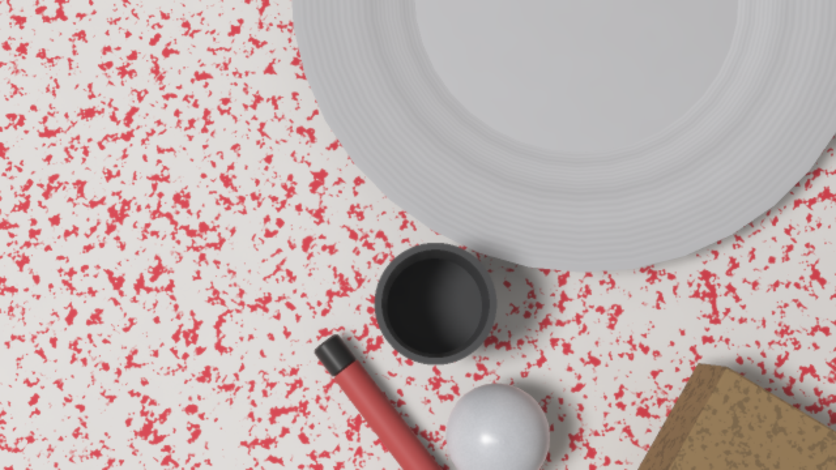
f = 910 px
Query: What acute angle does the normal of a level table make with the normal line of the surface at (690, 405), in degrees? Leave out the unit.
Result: 90
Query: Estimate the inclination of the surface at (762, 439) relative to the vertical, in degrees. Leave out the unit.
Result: 90
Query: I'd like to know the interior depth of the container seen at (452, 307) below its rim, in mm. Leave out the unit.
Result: 41
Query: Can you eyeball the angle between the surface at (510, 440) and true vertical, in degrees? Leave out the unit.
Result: 81
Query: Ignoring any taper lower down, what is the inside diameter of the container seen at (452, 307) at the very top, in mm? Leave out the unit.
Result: 39
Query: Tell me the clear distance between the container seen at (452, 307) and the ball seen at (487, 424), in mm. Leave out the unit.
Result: 13
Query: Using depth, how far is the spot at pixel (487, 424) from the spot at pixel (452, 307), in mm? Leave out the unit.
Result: 57
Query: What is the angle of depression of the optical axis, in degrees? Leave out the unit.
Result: 84
